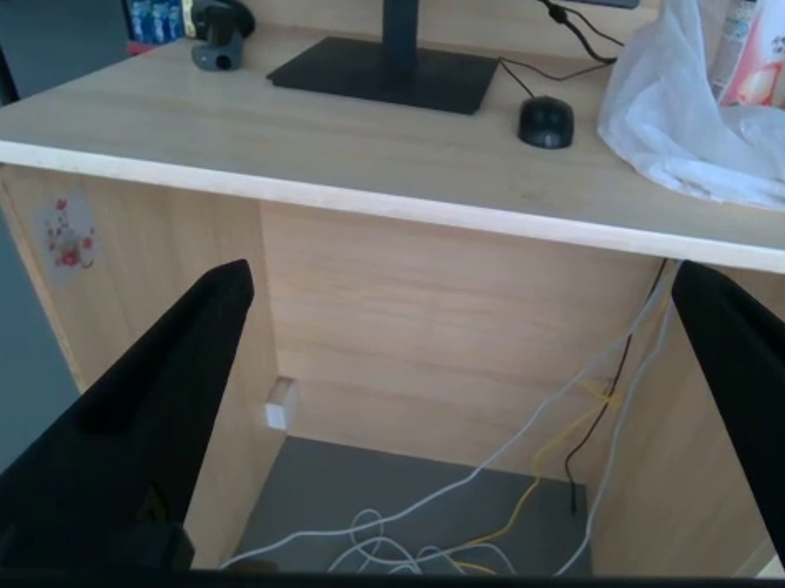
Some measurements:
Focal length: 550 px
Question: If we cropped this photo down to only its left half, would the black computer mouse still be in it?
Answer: no

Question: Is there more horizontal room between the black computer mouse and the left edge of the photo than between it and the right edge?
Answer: yes

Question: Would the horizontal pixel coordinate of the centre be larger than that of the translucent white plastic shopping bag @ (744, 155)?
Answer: no

